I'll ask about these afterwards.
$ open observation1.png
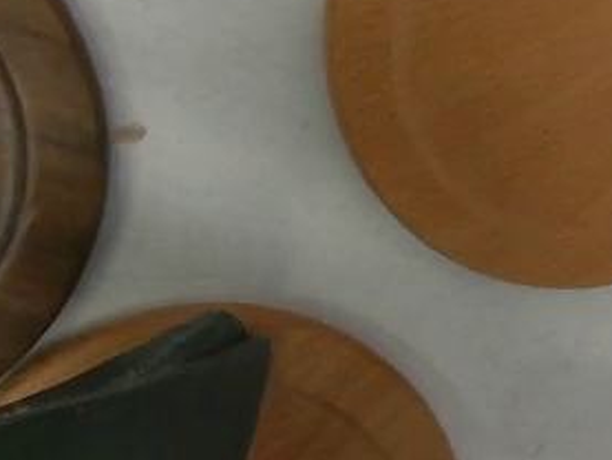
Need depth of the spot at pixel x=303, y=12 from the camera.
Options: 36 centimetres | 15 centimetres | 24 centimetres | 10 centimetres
15 centimetres
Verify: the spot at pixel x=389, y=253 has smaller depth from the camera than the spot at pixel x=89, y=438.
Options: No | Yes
No
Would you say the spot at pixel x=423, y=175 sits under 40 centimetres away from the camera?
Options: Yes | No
Yes
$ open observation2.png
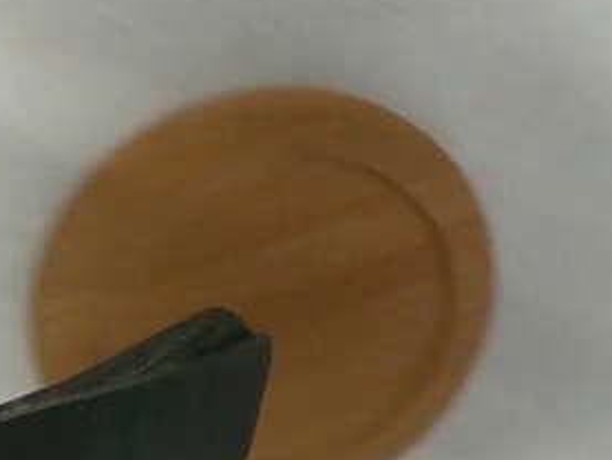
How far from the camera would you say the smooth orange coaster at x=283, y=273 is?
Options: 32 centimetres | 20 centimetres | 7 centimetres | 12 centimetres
20 centimetres
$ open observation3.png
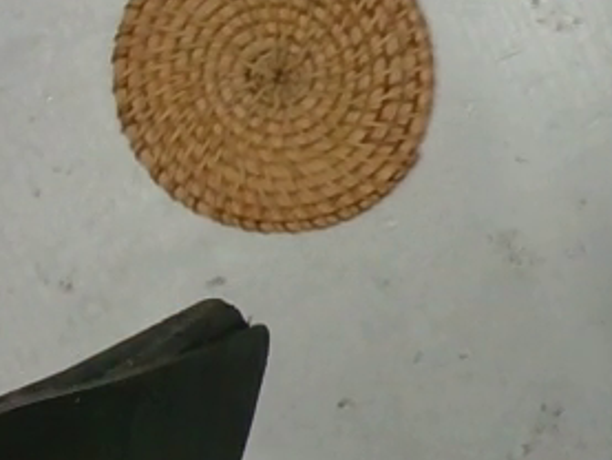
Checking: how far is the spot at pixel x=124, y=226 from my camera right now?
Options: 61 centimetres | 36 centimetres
36 centimetres
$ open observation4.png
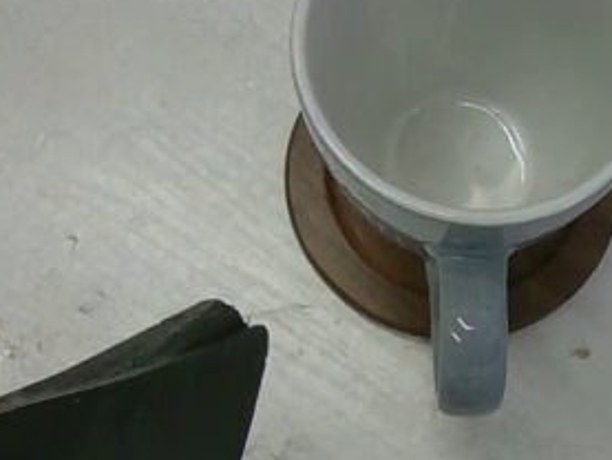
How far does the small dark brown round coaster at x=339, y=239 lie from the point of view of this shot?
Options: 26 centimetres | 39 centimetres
26 centimetres
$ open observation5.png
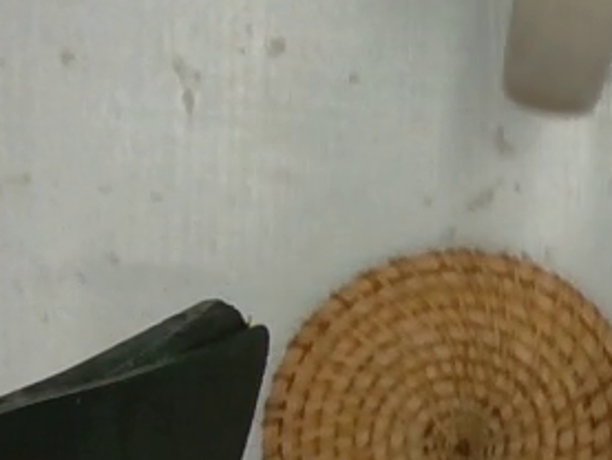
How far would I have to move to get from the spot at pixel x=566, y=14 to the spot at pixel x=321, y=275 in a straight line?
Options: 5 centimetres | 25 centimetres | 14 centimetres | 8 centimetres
14 centimetres
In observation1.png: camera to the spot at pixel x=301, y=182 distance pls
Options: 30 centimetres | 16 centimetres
16 centimetres
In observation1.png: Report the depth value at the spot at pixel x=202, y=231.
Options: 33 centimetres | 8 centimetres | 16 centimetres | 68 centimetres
16 centimetres
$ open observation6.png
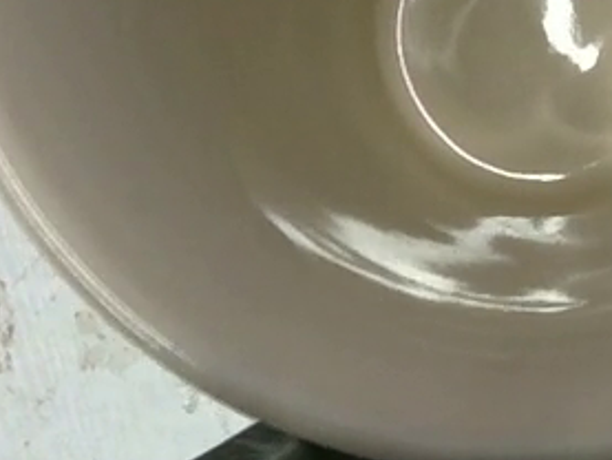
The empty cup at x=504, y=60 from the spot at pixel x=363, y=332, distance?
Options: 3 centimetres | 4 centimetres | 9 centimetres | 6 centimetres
6 centimetres
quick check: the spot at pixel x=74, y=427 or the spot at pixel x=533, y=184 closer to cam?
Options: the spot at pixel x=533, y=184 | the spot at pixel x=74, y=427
the spot at pixel x=533, y=184
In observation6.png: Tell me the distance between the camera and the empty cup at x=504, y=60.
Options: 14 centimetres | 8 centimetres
14 centimetres
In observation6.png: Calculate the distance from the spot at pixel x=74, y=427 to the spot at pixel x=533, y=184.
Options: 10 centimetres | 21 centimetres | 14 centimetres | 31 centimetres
14 centimetres
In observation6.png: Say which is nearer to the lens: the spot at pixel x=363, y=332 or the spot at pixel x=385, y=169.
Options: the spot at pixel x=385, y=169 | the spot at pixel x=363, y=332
the spot at pixel x=363, y=332
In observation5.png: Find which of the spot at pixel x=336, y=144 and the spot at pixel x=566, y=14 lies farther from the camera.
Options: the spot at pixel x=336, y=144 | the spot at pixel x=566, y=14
the spot at pixel x=336, y=144
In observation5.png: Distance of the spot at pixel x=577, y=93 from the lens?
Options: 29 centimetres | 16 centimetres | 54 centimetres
16 centimetres
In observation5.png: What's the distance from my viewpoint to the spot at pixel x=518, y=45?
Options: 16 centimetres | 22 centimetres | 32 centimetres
16 centimetres
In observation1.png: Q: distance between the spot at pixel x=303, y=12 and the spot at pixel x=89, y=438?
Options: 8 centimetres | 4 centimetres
8 centimetres
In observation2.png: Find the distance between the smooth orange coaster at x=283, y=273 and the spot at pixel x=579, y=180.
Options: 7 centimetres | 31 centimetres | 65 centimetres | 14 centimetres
7 centimetres
